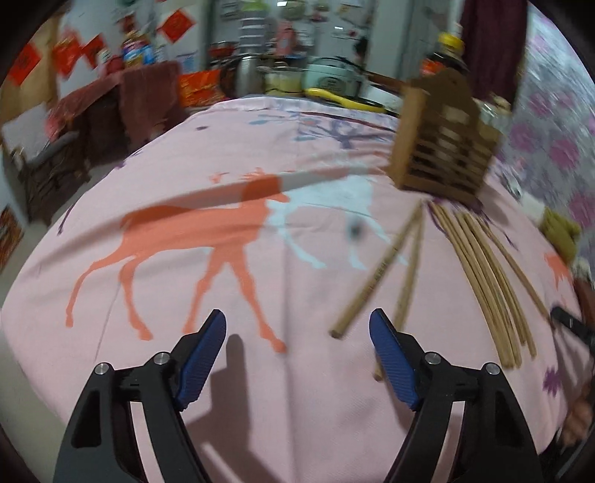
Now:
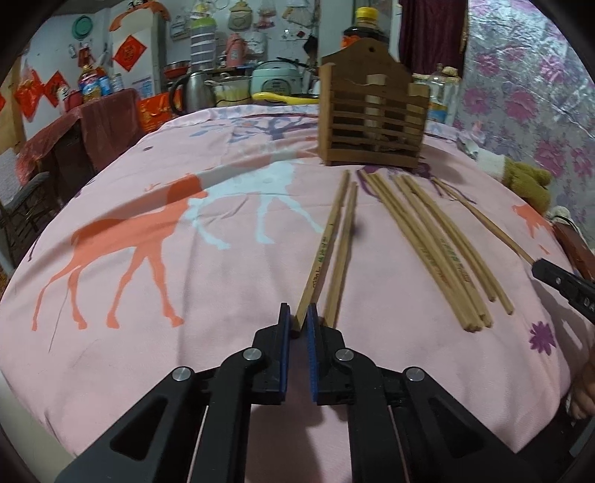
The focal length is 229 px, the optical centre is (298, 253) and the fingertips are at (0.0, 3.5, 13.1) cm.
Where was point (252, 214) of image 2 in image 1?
[340, 233]
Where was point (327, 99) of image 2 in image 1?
[411, 124]
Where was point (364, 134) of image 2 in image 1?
[437, 166]
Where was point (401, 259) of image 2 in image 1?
[465, 300]
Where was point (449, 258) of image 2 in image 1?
[499, 302]
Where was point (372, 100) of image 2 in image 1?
[449, 135]
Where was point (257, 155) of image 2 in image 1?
[334, 164]
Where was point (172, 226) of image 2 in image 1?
[254, 230]
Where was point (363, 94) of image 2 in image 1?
[443, 127]
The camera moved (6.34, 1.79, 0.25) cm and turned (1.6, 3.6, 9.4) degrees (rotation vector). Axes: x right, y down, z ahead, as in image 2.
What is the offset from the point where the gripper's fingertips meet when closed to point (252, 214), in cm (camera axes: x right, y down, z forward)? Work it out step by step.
Match in image 1: (340, 233)
Lens distortion: small
Without the rotation = (340, 233) rotated by (-1.6, -3.6, -9.4) degrees = (322, 234)
Disparity in x = 322 - 252 = 70 px
Pixels from centre = 322 - 298 = 24 px
Depth = (focal length * move right - pixels from centre * move ahead) / disparity = (229 * 6.34 - 24 * 0.25) / 70 = (1451.86 - 6) / 70 = 1445.86 / 70 = 20.7 cm
Right of the camera = (x - centre x) * depth / focal length = (252 - 298) * 20.7 / 229 = -4.2 cm
Down from the camera = (y - centre y) * depth / focal length = (214 - 253) * 20.7 / 229 = -3.5 cm
Offset = (right, down, depth) - fingertips = (-4.2, -3.5, 20.7) - (0.0, 3.5, 13.1) = (-4.2, -7.0, 7.6) cm
Between the fingers? no
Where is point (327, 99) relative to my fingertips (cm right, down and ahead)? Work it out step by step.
Match in image 1: (411, 124)
Lens distortion: too large to triangulate
Depth ~ 23.5 cm
Right of the camera ~ 3.5 cm
Down from the camera ~ -19.0 cm
Offset = (right, down, depth) - fingertips = (3.5, -19.0, 23.5) - (0.0, 3.5, 13.1) = (3.5, -22.5, 10.4) cm
Between the fingers? no
